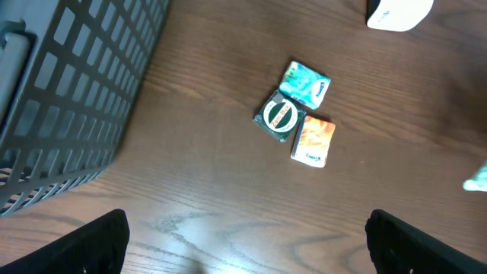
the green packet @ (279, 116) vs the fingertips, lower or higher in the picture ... Higher.
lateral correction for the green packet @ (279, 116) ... Right.
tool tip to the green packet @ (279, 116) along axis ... 304 mm.
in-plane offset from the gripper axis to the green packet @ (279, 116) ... 55 mm right / 75 mm down.
